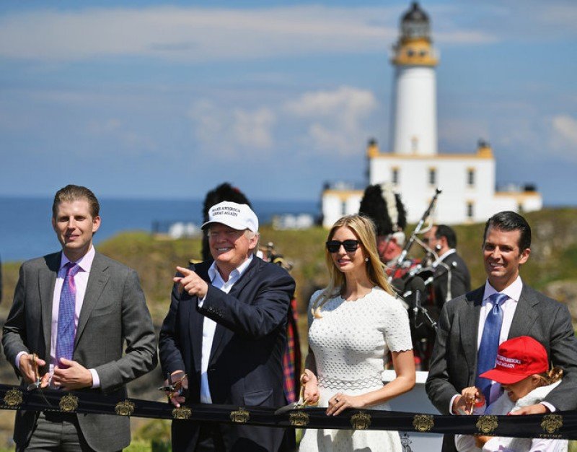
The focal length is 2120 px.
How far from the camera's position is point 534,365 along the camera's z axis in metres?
10.5

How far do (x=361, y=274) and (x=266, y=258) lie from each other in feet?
19.5

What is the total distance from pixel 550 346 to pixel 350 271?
1570mm

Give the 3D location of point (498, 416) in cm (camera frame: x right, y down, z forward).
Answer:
(107, 97, 1084)

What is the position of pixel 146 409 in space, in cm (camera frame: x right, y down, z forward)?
(-80, 103, 1195)

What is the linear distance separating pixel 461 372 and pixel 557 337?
0.60m

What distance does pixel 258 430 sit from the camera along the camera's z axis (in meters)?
11.8

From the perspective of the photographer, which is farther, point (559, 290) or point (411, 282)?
point (559, 290)

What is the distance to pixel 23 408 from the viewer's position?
12.0 m

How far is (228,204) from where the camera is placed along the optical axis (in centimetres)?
1179

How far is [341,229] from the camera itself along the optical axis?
1204cm

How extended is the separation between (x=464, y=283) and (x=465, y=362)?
892 cm

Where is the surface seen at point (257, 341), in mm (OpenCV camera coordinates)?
(-176, 649, 11898)

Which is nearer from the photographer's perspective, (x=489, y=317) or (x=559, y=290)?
(x=489, y=317)

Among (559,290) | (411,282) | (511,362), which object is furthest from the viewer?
(559,290)

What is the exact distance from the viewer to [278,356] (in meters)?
12.1

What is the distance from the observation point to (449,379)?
449 inches

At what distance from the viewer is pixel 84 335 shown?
12.1 metres

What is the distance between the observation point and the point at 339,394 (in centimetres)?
1155

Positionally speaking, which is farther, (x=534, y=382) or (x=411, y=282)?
(x=411, y=282)

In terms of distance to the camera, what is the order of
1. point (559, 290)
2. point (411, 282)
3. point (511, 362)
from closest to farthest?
point (511, 362) < point (411, 282) < point (559, 290)

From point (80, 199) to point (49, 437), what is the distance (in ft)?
4.46

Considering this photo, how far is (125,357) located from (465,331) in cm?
208
